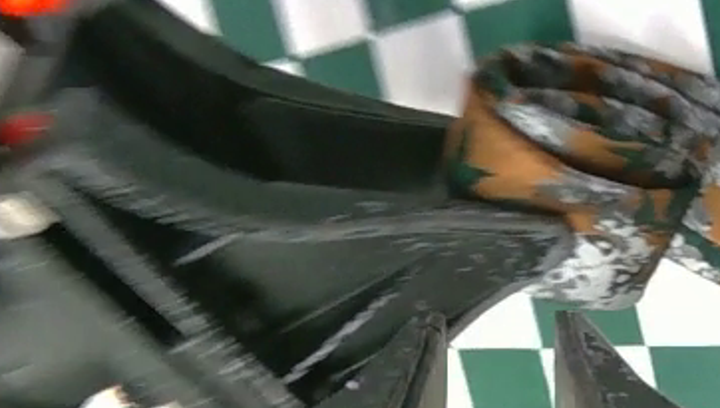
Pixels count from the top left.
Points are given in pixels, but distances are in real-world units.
Query: Distance, pixel (24,395) to pixel (534,38)? No need to be exact.
Result: Approx. 16 centimeters
Query: Say how far pixel (651,243) is from pixel (464,192). No need to be exact.
Result: Approx. 5 centimeters
Query: Out of pixel (534,38) and pixel (24,395), which one is the farther away?
Result: Pixel (534,38)
Query: Say which is more distant from the camera: pixel (464,192) or pixel (102,243).
Result: Pixel (464,192)
Query: In this image, which is closer: pixel (651,243) or pixel (627,407)?
Result: Pixel (627,407)
Query: how far is it pixel (536,287) to pixel (102,243)
No need to be exact.
Result: Approx. 10 centimeters
Query: camera to pixel (536,287) distance pls
No need to be exact.
Result: Approx. 22 centimeters
